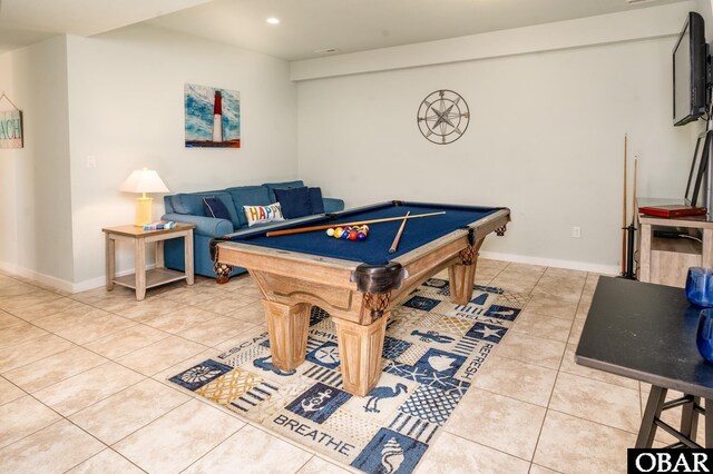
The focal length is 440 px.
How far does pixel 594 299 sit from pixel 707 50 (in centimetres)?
281

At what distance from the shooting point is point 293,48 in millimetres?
5664

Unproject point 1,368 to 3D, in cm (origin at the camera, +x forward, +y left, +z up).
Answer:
(262, 212, -79)

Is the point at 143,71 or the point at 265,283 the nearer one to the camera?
the point at 265,283

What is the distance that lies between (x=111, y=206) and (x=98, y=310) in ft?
3.98

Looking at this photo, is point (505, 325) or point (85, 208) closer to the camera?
point (505, 325)

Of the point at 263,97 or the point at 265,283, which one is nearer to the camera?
the point at 265,283

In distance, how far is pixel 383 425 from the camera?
6.78ft

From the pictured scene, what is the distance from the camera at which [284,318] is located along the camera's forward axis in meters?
2.52

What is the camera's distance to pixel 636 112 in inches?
177

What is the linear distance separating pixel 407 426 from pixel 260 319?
172 centimetres

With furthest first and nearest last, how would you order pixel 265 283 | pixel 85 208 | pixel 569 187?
pixel 569 187 → pixel 85 208 → pixel 265 283

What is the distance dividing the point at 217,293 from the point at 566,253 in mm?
3816

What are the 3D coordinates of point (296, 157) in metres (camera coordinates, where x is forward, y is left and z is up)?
(6.81, 0.93, 1.24)

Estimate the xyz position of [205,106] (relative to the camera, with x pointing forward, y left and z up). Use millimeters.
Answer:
(5172, 1780, 1544)

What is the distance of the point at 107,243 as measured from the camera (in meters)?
4.12

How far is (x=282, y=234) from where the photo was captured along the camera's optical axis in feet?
8.89

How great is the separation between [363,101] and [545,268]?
3267mm

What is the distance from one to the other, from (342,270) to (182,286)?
9.61 feet

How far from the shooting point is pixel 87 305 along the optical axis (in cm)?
378

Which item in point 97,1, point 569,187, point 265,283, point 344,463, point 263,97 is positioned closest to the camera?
point 344,463

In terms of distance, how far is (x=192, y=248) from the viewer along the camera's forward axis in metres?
4.33

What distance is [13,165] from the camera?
4.68 meters
